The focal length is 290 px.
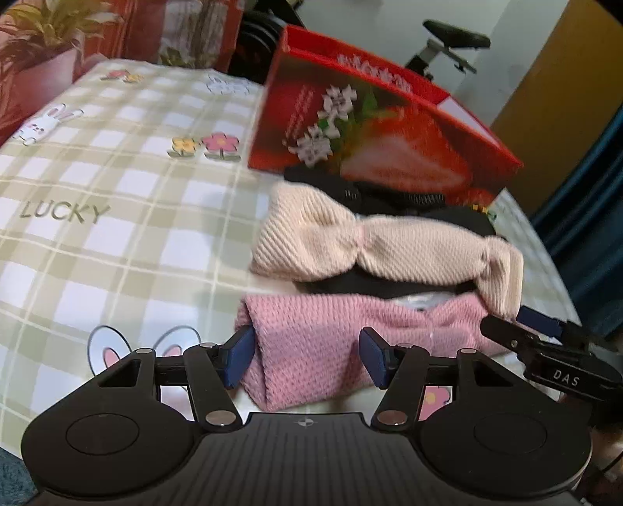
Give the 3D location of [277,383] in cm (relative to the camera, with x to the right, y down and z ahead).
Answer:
(-1.6, 6.4, 14.6)

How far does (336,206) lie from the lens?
21.4 cm

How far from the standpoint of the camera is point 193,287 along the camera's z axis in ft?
0.611

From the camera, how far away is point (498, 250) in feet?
0.745

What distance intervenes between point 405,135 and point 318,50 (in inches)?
9.29

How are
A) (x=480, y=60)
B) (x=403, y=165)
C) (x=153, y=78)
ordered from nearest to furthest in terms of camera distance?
(x=403, y=165), (x=153, y=78), (x=480, y=60)

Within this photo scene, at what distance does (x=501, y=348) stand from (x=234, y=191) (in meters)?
0.293

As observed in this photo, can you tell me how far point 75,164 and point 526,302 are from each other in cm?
56.3

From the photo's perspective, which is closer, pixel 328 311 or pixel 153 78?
pixel 328 311

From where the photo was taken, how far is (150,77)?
1.163 feet

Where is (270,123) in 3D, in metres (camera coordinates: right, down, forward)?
(-0.033, -0.126, 0.241)

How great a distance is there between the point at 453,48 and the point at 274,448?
3.693ft

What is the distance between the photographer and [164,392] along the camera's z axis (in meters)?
0.140

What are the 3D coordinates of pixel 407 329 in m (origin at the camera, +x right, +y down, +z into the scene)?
(0.069, 0.045, 0.189)

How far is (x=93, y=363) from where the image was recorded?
131 mm

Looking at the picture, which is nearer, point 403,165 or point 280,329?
point 280,329

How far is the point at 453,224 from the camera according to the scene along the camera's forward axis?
0.871 feet

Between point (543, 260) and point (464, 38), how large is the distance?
0.757 meters

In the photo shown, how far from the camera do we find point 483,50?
0.832m

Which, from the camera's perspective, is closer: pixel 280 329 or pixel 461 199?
pixel 280 329

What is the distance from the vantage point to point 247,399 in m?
0.152

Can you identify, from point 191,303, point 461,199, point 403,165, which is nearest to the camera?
point 191,303

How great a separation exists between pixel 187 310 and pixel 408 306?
0.525 ft
